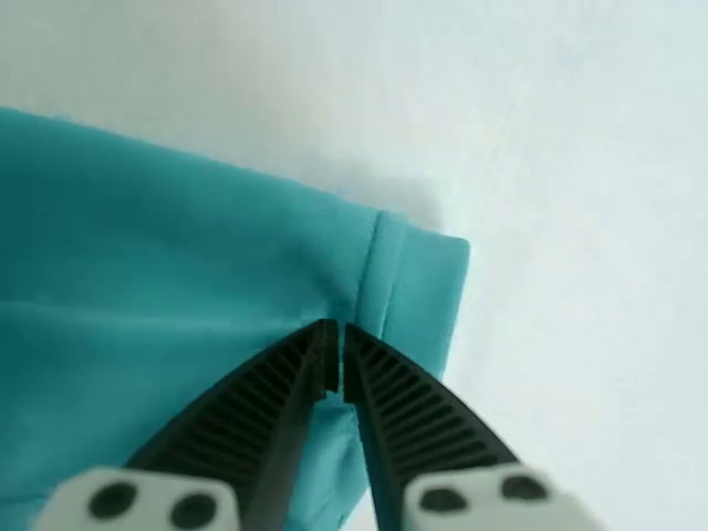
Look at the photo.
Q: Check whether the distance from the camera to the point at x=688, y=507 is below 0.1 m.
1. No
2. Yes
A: 1
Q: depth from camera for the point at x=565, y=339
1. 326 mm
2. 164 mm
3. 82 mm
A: 2
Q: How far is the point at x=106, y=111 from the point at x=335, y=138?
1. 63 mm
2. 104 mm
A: 1
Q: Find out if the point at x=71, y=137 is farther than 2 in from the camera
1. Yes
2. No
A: 1
